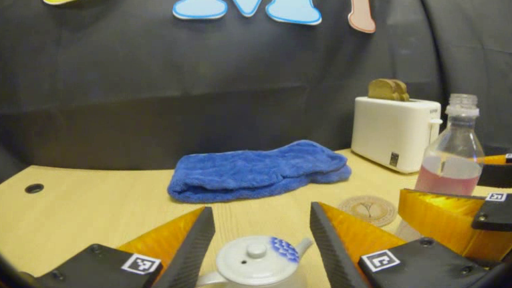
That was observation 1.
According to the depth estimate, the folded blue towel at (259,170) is 0.434 metres from the camera.
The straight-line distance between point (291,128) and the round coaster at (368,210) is 0.325 metres.
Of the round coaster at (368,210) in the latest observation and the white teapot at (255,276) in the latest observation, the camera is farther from the round coaster.
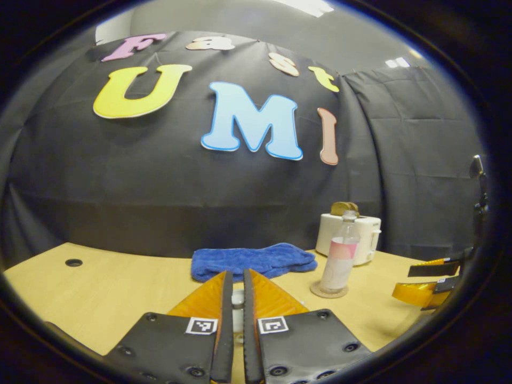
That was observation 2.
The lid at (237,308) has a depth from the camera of 0.079 metres.
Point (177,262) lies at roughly 0.439 metres from the camera.
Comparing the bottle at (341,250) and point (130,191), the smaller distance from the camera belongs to the bottle at (341,250).
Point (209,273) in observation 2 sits 0.364 metres from the camera.
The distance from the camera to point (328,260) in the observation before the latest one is 0.095 metres.
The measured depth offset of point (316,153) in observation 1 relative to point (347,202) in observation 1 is 0.164 metres.
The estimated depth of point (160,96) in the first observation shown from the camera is 0.435 metres.
